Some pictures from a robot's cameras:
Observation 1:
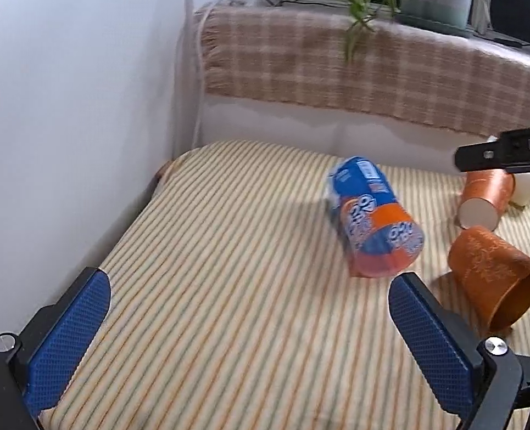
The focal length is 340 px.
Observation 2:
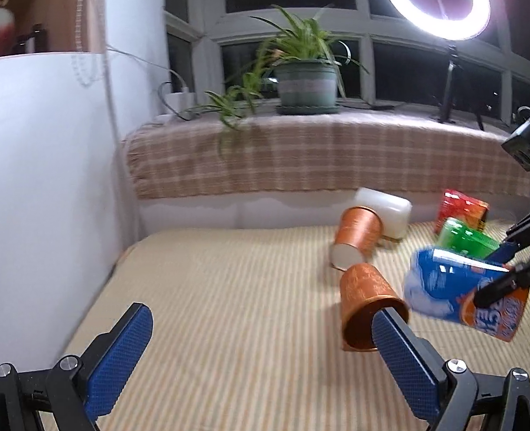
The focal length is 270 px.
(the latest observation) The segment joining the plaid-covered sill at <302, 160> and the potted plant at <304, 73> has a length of 7.5 inches.
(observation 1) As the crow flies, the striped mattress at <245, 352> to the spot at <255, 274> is 3.2 inches.
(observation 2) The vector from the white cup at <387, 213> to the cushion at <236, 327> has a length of 11.7 inches.
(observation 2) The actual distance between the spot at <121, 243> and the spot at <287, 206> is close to 13.7 inches.
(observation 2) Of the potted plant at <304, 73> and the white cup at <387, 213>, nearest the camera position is the white cup.
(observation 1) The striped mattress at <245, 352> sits 9.2 inches from the camera.
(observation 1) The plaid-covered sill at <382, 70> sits 16.3 inches from the camera.
